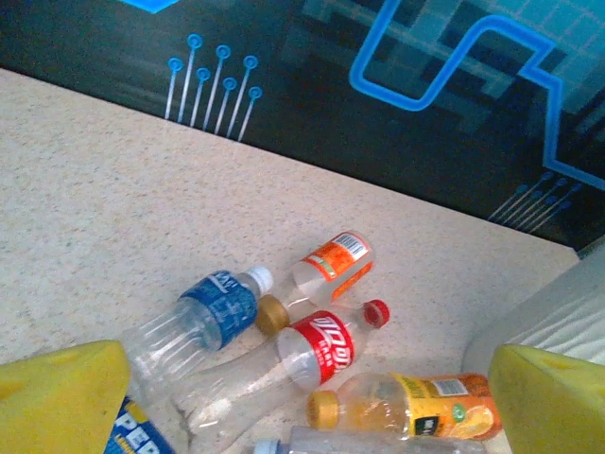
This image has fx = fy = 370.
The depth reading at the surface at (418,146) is 588 millimetres.
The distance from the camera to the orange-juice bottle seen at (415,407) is 326 millimetres.
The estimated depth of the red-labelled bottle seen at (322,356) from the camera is 325 millimetres.
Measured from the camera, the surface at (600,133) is 578 millimetres away.
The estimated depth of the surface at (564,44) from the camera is 476 millimetres.
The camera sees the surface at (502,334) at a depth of 393 millimetres.
